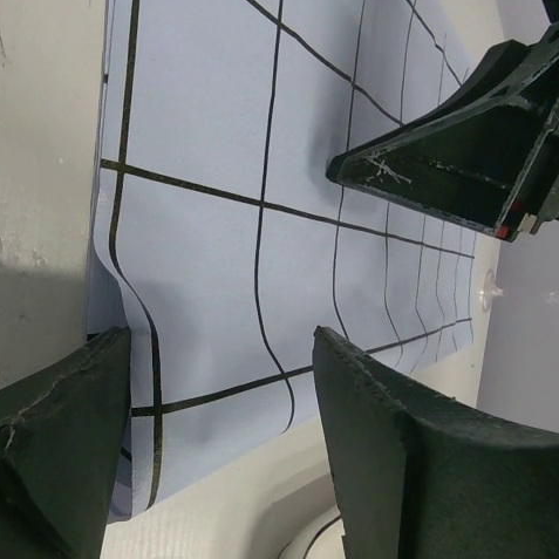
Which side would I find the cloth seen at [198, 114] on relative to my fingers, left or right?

left

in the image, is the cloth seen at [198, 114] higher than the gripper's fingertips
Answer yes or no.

yes

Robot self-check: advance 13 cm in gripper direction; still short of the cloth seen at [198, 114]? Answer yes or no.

no

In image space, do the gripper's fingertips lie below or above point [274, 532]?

above

